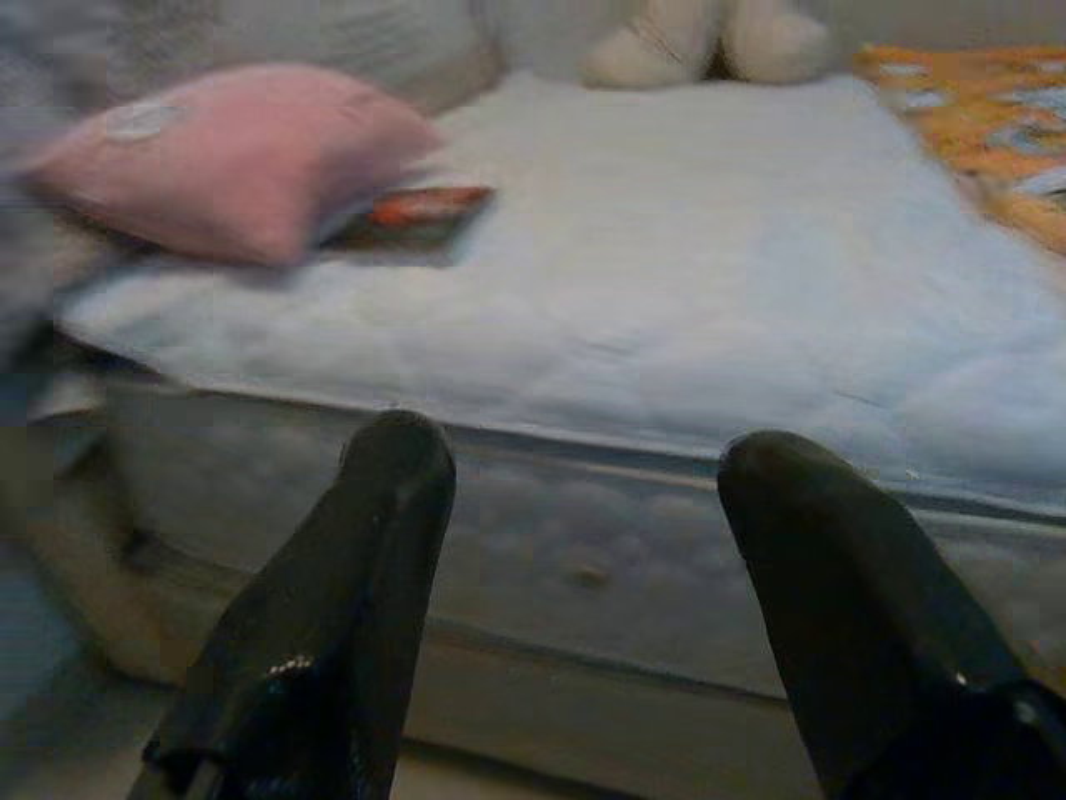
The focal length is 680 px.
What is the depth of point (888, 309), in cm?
50.4
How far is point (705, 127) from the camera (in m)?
0.982
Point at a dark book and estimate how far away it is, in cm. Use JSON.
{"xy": [418, 215], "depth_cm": 72.1}
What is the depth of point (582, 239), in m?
0.652
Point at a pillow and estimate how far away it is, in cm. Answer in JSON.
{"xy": [225, 159], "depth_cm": 61.9}
